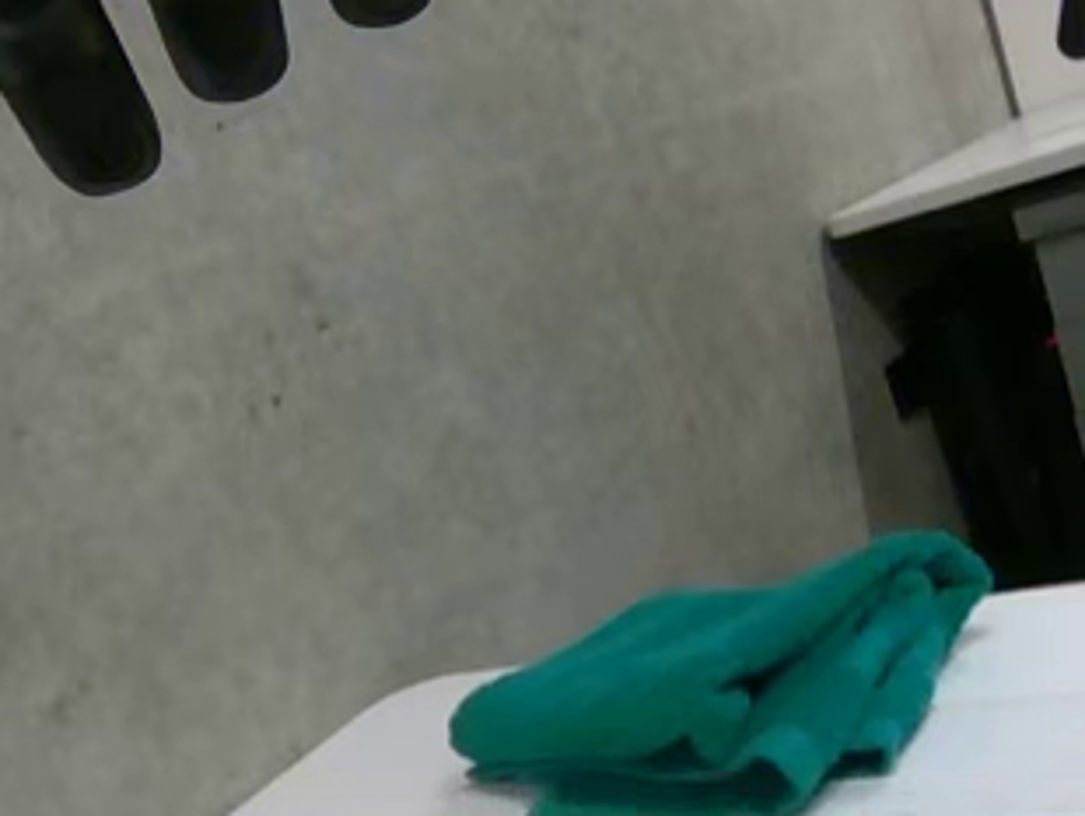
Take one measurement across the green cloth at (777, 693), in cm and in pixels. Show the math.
Physical span: about 24.6 cm
Edges: (472, 773), (950, 648)
Span in the image = sqrt((950 - 472)^2 + (773 - 648)^2) = 494 px
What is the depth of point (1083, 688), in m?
0.582
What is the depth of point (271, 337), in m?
0.895
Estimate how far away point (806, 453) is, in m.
1.578
